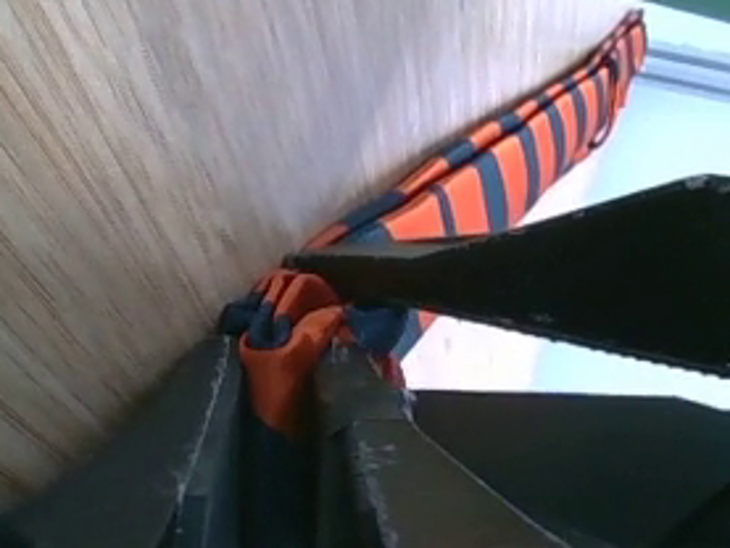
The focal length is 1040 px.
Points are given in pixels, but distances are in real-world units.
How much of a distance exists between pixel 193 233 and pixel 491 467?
5.6cm

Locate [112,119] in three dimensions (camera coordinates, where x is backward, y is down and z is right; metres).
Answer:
(-0.106, -0.016, -0.026)

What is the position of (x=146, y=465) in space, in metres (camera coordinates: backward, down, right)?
(-0.094, 0.018, -0.020)

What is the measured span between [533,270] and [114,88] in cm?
6.1

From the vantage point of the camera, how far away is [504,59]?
1.014 ft

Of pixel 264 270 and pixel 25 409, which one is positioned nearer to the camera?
pixel 25 409

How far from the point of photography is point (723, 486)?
14.8 centimetres

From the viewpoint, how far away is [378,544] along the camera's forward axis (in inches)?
3.00

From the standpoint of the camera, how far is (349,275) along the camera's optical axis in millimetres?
160

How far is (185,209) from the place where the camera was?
128mm

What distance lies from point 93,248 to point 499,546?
0.180 ft

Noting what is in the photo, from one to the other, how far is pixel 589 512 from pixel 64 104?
8.8cm

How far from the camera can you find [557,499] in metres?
0.144

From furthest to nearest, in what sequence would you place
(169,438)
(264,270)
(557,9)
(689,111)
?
1. (689,111)
2. (557,9)
3. (264,270)
4. (169,438)

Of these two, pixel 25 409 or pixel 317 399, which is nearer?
pixel 25 409

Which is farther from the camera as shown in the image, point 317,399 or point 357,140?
point 357,140

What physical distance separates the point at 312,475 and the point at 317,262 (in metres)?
0.040

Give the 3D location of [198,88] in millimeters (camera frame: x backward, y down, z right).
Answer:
(-123, -22, -20)

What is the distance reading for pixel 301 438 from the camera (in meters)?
0.134

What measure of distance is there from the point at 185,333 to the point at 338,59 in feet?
0.182

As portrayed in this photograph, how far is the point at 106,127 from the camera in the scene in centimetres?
10.5

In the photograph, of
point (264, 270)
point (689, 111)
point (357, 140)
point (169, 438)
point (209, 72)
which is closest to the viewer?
point (169, 438)

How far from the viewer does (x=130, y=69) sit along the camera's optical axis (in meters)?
0.106
